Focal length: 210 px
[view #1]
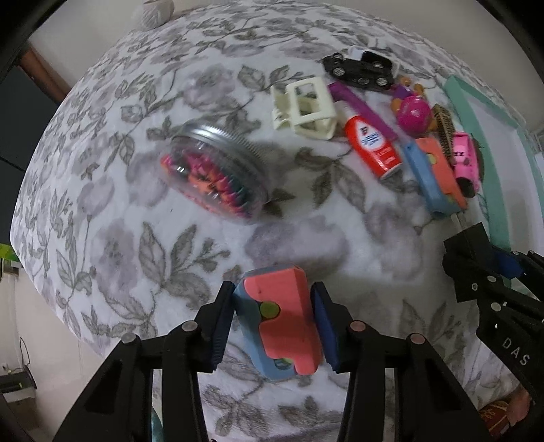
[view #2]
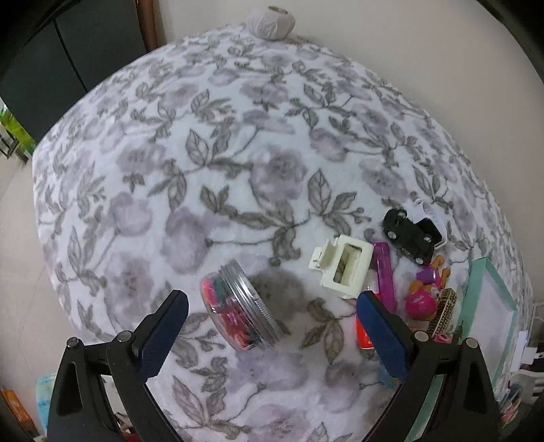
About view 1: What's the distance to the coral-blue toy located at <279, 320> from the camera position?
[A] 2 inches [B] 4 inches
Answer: B
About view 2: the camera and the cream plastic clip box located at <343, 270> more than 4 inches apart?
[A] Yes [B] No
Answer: A
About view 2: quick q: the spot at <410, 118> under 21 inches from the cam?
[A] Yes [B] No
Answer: A
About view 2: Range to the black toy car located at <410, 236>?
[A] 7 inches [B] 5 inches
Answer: A
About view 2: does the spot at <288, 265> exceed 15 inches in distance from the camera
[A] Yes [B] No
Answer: B
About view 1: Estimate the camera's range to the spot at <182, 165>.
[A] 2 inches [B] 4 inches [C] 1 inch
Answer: B
